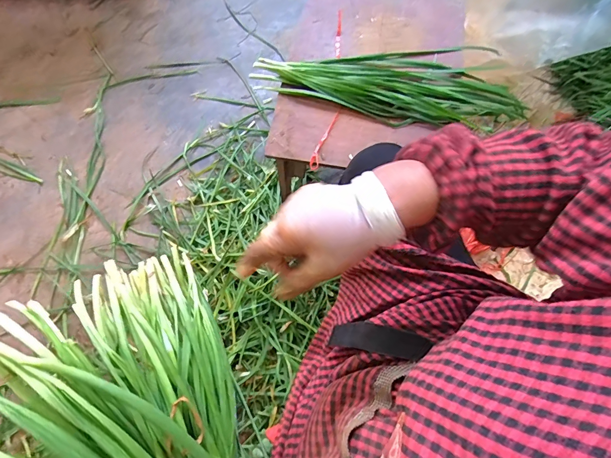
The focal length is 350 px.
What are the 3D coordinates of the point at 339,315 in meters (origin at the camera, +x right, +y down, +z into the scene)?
(0.052, 0.133, 0.542)

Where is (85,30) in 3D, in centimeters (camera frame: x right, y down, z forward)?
(-64.4, -58.0, 103.2)

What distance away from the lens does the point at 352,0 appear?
28.43 inches

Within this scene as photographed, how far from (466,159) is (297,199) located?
0.139 m

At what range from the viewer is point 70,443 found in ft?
0.816

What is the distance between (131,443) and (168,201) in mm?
698

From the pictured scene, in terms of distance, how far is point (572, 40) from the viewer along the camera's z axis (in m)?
0.881

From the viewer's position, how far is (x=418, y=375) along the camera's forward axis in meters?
0.264

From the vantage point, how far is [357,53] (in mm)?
673

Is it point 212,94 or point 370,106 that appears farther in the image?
point 212,94

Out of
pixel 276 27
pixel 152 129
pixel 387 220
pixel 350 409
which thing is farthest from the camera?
pixel 276 27

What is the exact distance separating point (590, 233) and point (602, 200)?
0.080ft

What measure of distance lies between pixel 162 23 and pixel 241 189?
605mm

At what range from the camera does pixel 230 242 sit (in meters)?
0.816

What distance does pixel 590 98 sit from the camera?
99.4 centimetres

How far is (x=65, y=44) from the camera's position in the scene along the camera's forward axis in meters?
1.019

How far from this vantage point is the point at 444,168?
0.267 metres

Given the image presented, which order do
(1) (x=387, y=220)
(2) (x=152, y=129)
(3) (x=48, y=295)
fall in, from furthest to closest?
(2) (x=152, y=129) > (3) (x=48, y=295) > (1) (x=387, y=220)

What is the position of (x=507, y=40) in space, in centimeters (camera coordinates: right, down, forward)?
(48.9, -45.6, 85.4)

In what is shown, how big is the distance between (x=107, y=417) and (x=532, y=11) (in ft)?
4.146

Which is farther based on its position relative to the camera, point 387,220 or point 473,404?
point 387,220

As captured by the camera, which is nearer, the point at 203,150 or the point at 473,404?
the point at 473,404

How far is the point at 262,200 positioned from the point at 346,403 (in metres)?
0.562
